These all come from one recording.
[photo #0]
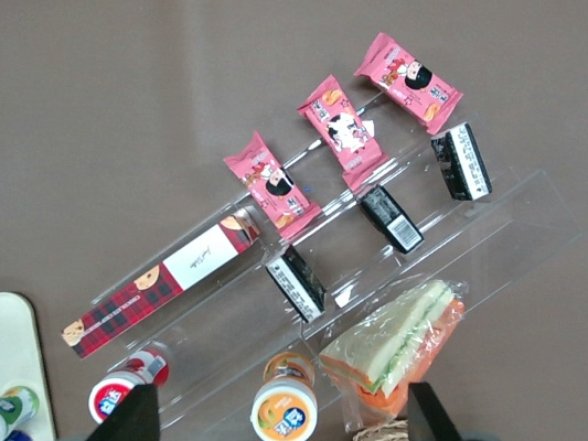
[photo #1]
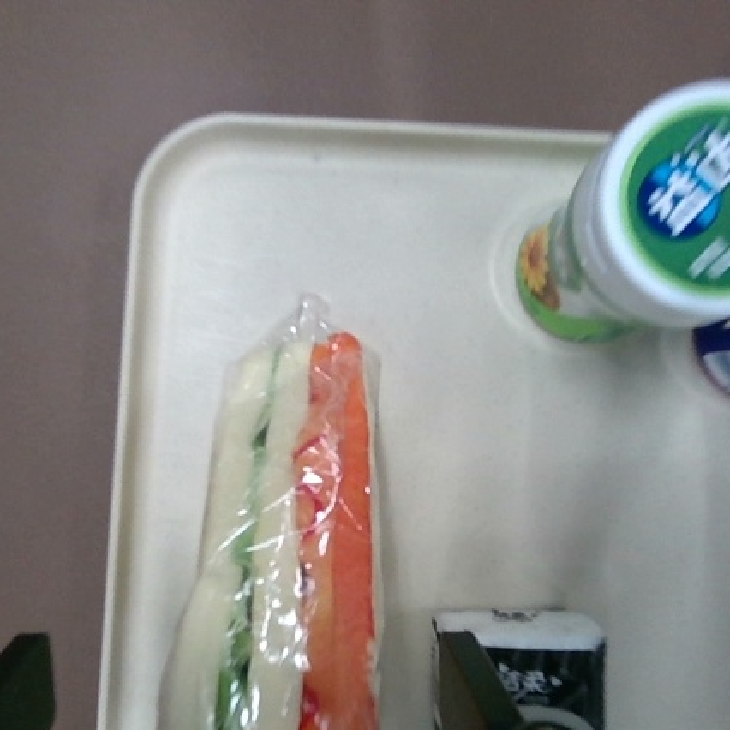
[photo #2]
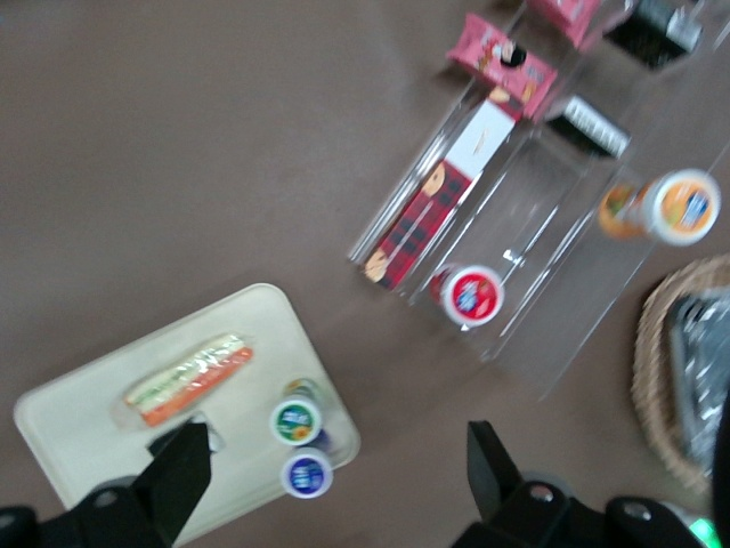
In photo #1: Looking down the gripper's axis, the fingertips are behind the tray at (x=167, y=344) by 97 millimeters.
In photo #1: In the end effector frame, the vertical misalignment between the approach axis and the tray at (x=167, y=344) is 66 millimeters up.
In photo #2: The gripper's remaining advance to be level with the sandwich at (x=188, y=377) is 335 millimeters.
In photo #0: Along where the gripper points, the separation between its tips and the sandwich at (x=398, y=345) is 191 millimeters.
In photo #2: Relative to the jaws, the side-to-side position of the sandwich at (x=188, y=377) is 200 millimeters left.
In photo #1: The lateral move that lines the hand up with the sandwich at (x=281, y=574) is 7 millimeters right.
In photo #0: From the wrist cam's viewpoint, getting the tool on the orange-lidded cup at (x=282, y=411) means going down.
